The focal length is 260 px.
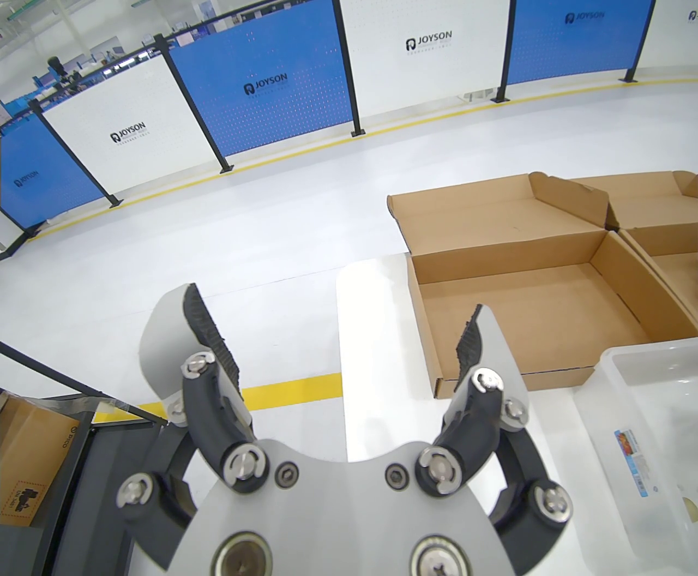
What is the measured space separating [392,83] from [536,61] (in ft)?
4.300

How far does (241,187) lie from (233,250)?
2.908 ft

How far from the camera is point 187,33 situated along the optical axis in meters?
1.866

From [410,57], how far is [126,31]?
4053mm

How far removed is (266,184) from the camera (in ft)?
7.351

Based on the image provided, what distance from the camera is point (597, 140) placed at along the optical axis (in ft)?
5.447

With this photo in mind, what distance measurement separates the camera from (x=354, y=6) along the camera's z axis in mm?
1801

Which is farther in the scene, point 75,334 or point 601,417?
point 75,334

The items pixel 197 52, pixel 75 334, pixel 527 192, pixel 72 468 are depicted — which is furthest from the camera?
pixel 197 52

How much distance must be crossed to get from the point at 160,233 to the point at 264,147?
4.327 ft

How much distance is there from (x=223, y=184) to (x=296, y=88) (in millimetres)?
1072

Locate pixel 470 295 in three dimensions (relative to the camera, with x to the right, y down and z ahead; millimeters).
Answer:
(223, 3, 436)

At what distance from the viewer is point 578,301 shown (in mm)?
388

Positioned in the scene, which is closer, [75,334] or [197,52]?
[75,334]

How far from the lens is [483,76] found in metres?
2.197

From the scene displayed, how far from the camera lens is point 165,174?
264.0 cm

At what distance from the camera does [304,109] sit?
2313 mm

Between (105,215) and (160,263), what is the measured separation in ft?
5.376

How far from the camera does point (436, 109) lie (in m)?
2.461

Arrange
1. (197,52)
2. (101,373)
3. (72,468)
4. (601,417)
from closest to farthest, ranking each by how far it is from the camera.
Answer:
(601,417) → (72,468) → (101,373) → (197,52)

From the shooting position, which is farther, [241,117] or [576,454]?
[241,117]

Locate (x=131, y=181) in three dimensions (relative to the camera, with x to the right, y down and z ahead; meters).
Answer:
(-2.193, -1.192, 2.655)

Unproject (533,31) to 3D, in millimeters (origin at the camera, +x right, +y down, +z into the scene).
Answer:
(1640, -2204, 1942)
